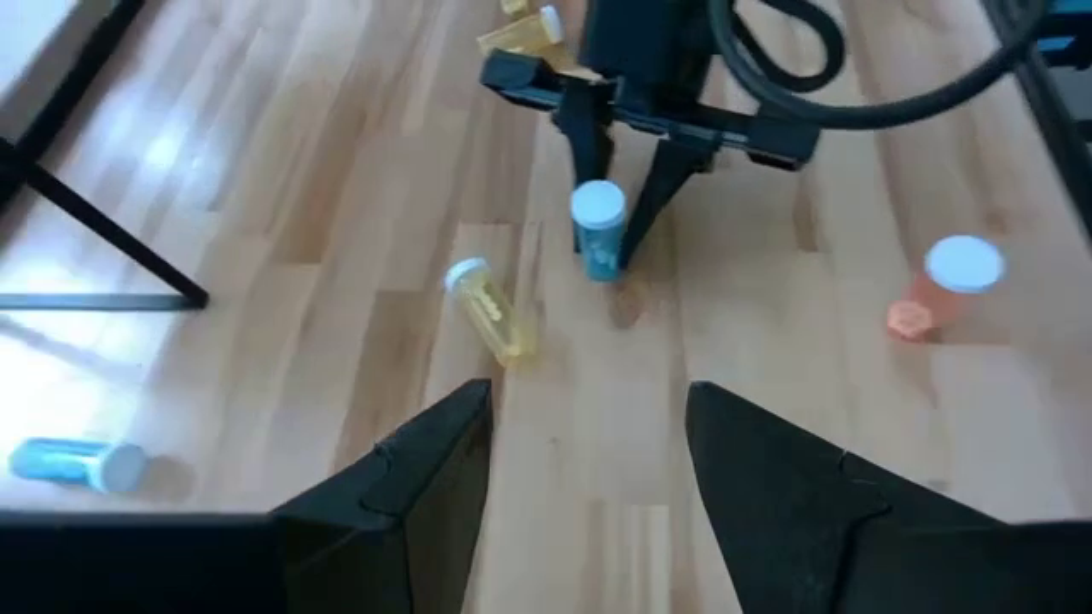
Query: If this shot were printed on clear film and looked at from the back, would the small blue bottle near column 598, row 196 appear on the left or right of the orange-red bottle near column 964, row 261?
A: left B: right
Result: B: right
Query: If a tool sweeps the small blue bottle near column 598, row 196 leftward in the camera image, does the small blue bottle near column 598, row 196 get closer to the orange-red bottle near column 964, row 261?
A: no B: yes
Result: A: no
